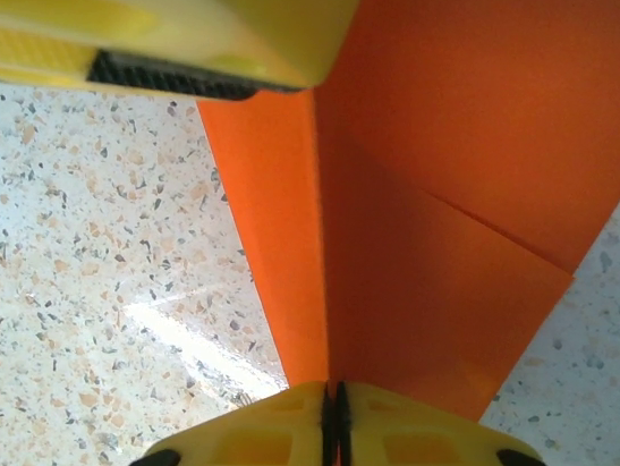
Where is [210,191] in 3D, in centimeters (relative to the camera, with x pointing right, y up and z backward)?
(-2.6, 1.1, -11.5)

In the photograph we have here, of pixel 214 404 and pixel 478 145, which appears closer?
pixel 478 145

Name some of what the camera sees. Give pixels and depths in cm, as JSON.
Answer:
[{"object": "paper", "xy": [441, 189], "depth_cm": 9.8}]

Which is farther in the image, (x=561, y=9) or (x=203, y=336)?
(x=203, y=336)

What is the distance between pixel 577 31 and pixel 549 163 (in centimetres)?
2.9

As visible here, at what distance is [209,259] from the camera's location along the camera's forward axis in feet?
0.38

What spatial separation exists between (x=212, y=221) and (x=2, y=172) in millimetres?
66

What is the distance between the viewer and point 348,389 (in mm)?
83

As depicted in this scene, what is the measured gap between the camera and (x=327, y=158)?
105 mm

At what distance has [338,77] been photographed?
0.10m

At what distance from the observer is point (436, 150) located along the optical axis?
9.8 cm

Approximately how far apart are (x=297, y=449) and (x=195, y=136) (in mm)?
81

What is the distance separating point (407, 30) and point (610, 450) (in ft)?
0.35

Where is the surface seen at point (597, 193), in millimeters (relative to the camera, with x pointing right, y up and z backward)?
(62, 9, -93)

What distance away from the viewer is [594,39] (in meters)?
0.09

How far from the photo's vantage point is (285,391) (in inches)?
3.30

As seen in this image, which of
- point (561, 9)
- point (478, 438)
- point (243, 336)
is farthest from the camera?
point (243, 336)

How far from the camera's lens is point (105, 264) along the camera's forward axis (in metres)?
0.12
